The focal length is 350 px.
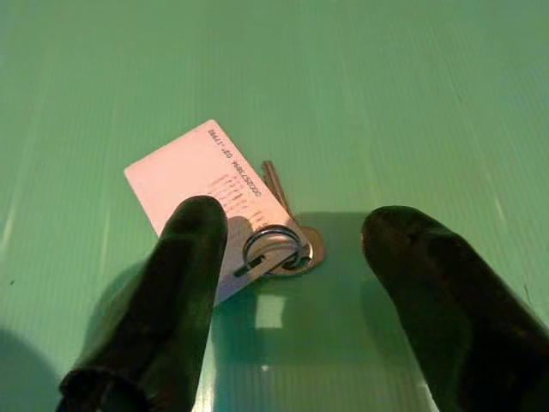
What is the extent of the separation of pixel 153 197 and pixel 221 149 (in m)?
0.04

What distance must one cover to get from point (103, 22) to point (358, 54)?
0.14 m

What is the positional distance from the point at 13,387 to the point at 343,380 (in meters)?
0.11

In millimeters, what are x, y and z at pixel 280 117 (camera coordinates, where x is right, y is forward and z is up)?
(2, 161, 40)

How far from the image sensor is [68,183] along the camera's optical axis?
153mm

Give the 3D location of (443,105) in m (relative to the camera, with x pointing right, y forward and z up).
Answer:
(0.077, 0.160, 0.045)

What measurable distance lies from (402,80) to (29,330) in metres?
0.19

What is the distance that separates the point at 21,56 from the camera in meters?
0.19

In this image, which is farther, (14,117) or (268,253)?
(14,117)

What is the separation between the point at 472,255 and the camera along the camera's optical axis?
71mm

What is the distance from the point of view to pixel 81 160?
15.8cm

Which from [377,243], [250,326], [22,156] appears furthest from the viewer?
[22,156]

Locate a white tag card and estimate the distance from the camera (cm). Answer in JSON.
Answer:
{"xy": [202, 180], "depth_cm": 14.4}

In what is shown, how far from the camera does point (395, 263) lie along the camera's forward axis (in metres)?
0.09

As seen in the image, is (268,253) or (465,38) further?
(465,38)

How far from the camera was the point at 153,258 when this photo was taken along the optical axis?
71 mm

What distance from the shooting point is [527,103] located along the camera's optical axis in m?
0.16

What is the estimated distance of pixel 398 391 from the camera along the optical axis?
110 mm
